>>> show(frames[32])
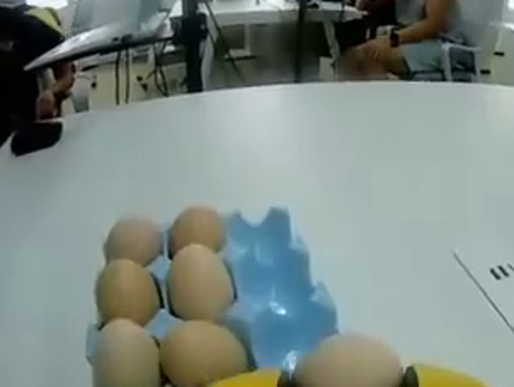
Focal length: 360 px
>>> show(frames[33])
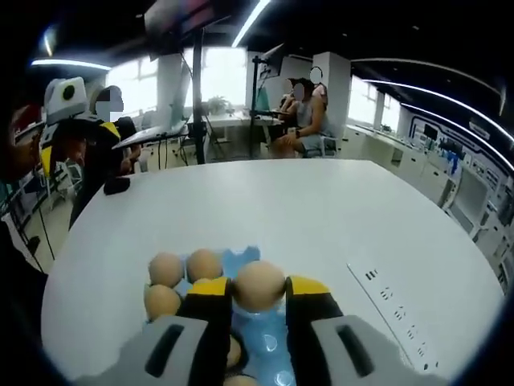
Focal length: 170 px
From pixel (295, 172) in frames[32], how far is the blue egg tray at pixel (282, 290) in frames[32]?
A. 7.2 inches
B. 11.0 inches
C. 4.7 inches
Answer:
A
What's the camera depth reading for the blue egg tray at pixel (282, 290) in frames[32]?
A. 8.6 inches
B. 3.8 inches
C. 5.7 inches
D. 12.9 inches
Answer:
A
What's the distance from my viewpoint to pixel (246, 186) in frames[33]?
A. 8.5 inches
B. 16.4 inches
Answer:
B
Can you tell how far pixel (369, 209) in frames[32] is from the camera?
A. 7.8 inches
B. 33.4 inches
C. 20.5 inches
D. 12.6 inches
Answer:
D
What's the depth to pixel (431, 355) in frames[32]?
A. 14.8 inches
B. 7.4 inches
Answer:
B
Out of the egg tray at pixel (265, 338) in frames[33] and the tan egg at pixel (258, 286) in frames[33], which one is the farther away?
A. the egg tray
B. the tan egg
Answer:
A
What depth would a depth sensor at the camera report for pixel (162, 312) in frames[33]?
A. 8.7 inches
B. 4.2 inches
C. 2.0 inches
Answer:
B
